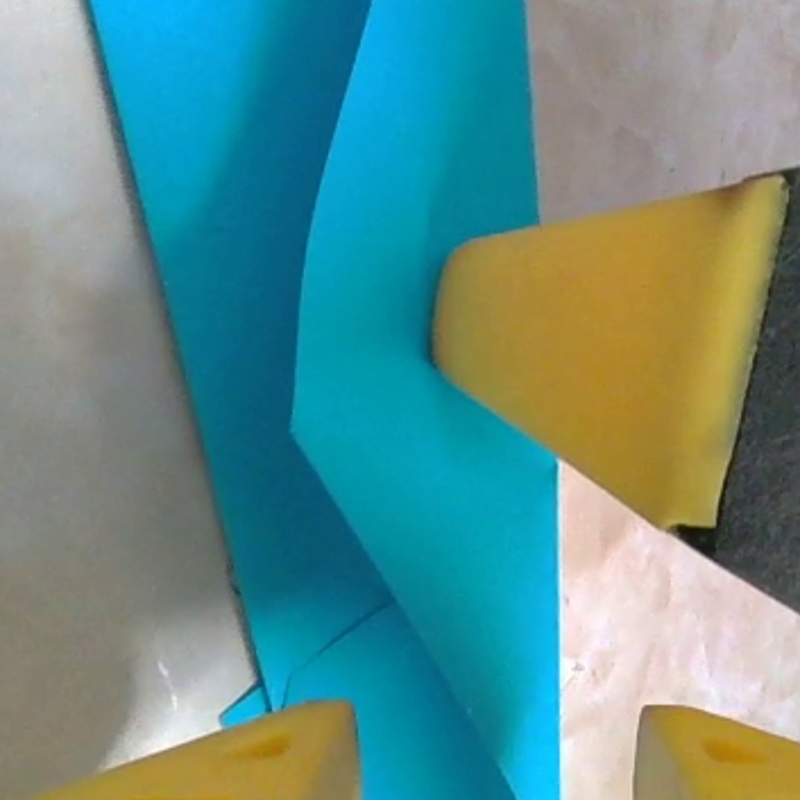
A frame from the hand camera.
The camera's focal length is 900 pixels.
### What distance along the pointing axis separates the jaws from the paper at (438, 143) in cm? Format: JSON
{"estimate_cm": 5.2}

### Find the left/right offset of the paper at (438, 143) relative to the tips of the gripper. (in cm) Format: JSON Positive means right.
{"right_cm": -0.8}

